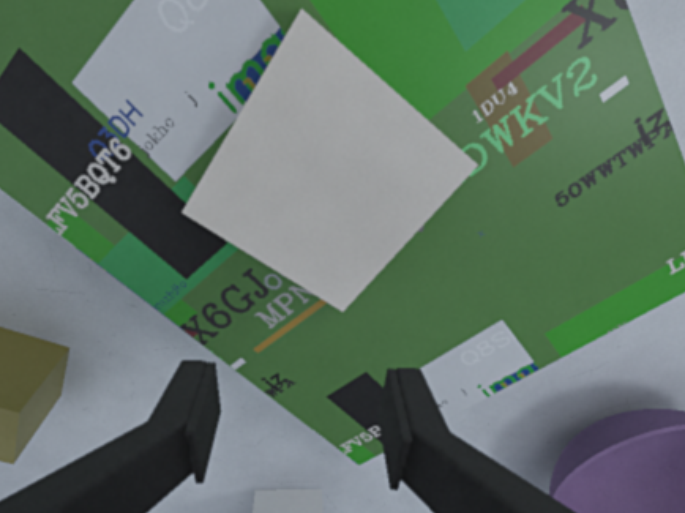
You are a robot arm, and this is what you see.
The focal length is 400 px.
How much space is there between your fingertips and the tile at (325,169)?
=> 6.0 centimetres
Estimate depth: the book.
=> 14.1 centimetres
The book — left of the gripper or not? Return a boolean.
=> false
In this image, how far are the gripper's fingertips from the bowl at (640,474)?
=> 22.2 centimetres
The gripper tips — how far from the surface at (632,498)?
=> 22.4 centimetres
